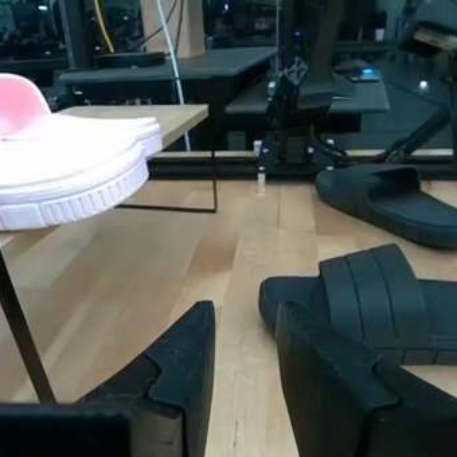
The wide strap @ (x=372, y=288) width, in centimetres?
~6.7 centimetres

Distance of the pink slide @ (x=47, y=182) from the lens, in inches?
~8.6 inches

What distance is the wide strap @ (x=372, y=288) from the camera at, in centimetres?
~33.2 centimetres

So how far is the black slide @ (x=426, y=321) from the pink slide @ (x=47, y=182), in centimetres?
~27.1 centimetres

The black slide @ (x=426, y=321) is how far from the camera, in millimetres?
~313 millimetres

